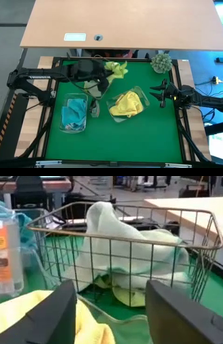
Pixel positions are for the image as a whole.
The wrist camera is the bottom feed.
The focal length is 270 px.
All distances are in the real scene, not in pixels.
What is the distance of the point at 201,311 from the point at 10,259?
383 millimetres

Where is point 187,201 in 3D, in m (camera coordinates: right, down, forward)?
(0.327, -0.253, 1.180)

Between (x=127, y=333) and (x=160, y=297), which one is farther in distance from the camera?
(x=127, y=333)

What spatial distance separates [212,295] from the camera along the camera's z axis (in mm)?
476

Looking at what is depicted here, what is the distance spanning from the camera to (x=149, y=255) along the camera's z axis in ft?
1.208

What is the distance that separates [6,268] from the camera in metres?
0.414

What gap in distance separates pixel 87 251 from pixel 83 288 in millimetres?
86

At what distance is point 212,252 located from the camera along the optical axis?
14.62 inches

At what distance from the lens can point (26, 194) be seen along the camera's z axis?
2.251 feet

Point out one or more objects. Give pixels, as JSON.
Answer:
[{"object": "wire basket", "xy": [134, 245]}]

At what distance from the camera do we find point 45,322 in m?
0.069

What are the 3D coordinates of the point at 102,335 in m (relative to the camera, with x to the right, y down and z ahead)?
(-0.009, 0.067, 0.240)

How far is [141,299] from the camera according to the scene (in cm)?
41.5

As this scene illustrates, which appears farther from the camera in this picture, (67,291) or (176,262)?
(176,262)

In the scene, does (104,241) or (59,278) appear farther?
(59,278)

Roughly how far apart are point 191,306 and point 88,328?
163 millimetres

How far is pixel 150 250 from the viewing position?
0.363 metres

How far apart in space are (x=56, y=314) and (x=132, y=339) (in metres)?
0.300
